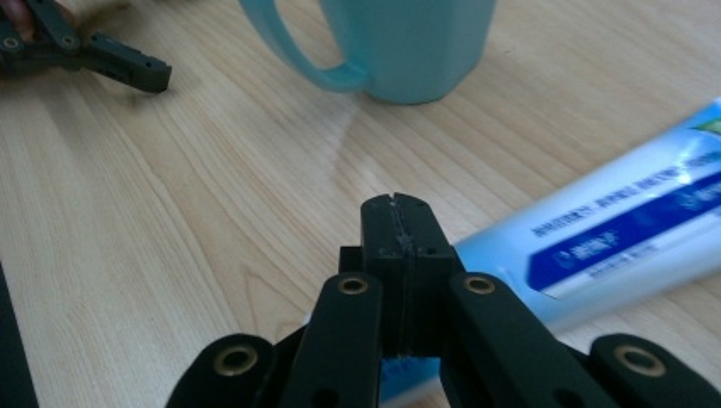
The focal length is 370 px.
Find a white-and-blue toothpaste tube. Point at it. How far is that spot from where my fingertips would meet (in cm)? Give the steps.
Where the fingertips would meet: at (389, 225), depth ≈ 11.2 cm
White-and-blue toothpaste tube: at (616, 238), depth ≈ 11.3 cm
Ahead = object depth - fingertip depth = 11.3 - 11.2 = 0.1 cm
Right of the fingertips ≈ 7.0 cm
Down from the fingertips ≈ 0.4 cm
Distance = √(ahead² + right² + down²) = √(0.1² + 7.0² + 0.4²) = 7.0 cm
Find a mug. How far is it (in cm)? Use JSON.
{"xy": [412, 41], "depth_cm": 14.8}
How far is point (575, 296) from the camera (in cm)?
10.9
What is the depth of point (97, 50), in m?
0.193
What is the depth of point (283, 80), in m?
0.210
